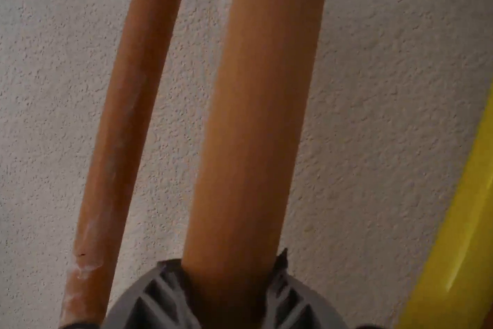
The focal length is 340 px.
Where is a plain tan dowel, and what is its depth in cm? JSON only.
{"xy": [260, 93], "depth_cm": 9.3}
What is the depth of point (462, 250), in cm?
9.0
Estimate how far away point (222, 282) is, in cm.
9.9
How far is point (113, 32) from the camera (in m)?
0.251
